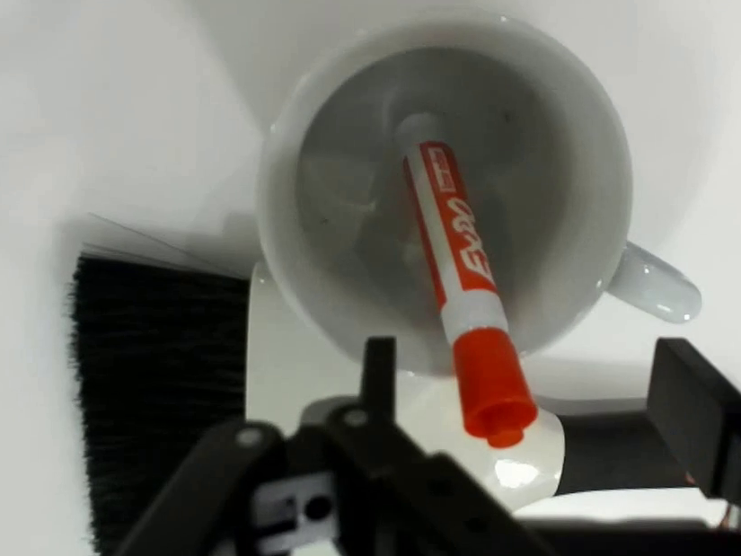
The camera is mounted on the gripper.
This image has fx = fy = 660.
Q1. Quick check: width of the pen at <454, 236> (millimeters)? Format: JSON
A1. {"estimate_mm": 17}

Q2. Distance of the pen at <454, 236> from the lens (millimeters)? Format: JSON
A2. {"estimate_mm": 193}

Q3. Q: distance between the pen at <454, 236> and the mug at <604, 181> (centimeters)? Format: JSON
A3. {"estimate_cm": 4.4}

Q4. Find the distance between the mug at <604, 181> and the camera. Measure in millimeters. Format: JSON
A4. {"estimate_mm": 176}

